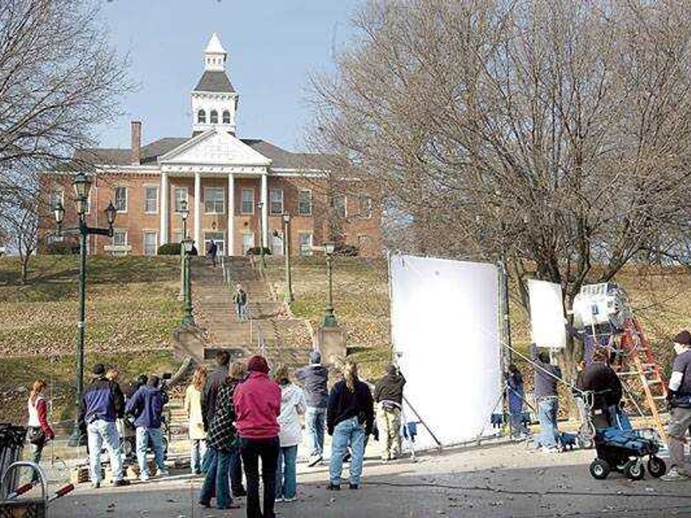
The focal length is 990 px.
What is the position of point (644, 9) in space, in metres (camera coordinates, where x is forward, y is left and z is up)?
(18.27, -5.57, 4.66)

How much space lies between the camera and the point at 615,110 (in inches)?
687

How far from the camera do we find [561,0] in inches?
716

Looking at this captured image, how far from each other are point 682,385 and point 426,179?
25.8 feet

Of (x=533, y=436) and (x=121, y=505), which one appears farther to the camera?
(x=533, y=436)

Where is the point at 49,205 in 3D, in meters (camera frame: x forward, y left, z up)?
(26.12, 7.79, 1.43)

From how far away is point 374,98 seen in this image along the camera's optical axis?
1952 centimetres

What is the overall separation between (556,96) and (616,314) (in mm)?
4572

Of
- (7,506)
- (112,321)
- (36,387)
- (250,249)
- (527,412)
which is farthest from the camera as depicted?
(250,249)

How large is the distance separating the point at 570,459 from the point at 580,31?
7.94 meters

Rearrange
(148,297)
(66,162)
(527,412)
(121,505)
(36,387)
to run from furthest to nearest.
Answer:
(148,297) → (66,162) → (527,412) → (36,387) → (121,505)

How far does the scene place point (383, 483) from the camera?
1287 centimetres

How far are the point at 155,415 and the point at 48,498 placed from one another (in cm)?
360

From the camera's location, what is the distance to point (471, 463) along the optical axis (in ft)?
48.1

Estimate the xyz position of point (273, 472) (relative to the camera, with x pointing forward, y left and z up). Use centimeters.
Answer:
(1012, 74, -219)

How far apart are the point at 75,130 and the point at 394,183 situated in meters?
10.5

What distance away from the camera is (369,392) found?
12606 millimetres

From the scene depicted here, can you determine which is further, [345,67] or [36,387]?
[345,67]

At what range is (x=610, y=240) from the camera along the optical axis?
18.2 m

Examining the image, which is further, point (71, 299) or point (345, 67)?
point (71, 299)

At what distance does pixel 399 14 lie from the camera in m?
19.6

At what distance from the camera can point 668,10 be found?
18.2 meters

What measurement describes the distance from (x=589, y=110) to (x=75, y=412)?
43.6 ft
